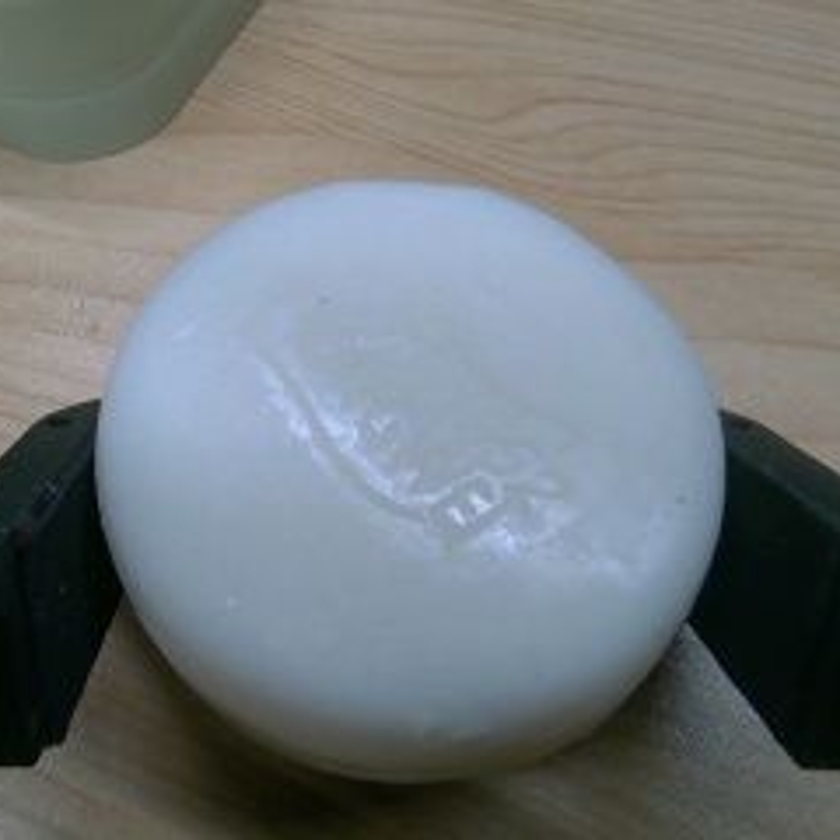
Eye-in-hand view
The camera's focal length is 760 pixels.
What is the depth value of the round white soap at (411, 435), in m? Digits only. 0.070
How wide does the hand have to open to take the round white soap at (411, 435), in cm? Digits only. 5.9
